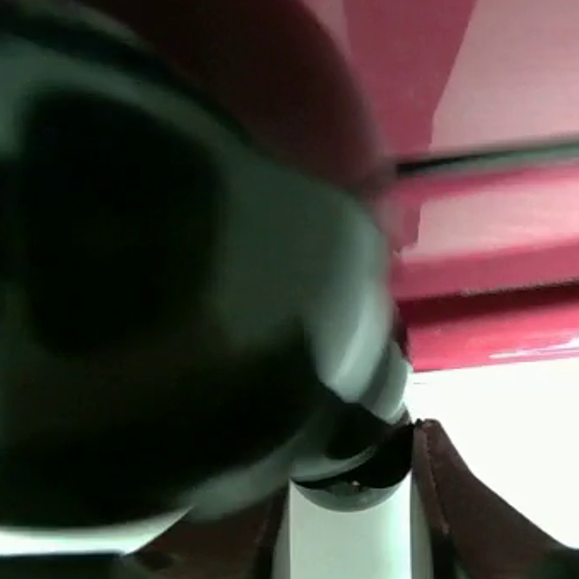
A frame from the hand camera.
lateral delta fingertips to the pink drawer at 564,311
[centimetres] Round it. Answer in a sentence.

Seen from the wrist camera, the pink drawer at 564,311 is offset from the fingertips by 5 centimetres right.

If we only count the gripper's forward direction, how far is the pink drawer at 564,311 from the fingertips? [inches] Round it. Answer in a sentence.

The gripper's remaining advance to be level with the pink drawer at 564,311 is 1 inch.

